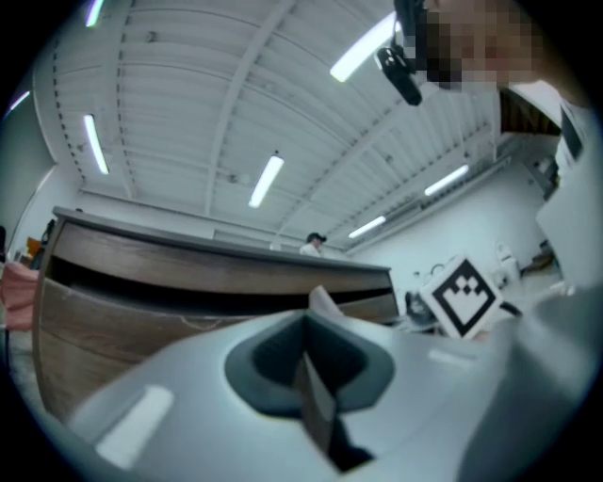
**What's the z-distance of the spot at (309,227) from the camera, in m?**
The depth is 4.175 meters.

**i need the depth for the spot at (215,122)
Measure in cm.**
142.5 centimeters from the camera.

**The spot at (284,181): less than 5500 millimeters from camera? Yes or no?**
Yes

